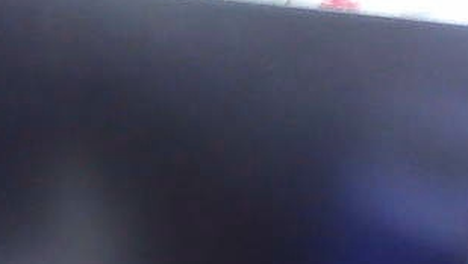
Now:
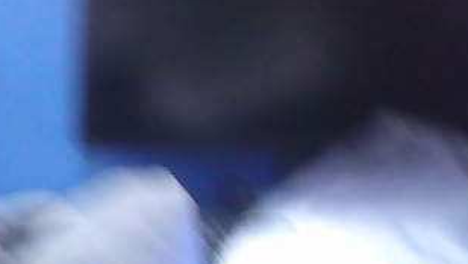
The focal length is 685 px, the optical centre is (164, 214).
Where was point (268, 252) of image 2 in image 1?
out of view
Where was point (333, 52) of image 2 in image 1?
out of view
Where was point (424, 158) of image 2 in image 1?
out of view
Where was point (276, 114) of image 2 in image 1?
out of view
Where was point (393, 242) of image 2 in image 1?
out of view
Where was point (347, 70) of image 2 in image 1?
out of view
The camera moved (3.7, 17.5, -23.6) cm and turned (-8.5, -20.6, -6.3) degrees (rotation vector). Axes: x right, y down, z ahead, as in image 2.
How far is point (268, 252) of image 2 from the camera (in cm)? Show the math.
In image 1: out of view, so can't triangulate
Depth by eye ≈ 59.8 cm
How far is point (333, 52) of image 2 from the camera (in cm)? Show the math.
In image 1: out of view, so can't triangulate
Depth by eye ≈ 75.2 cm
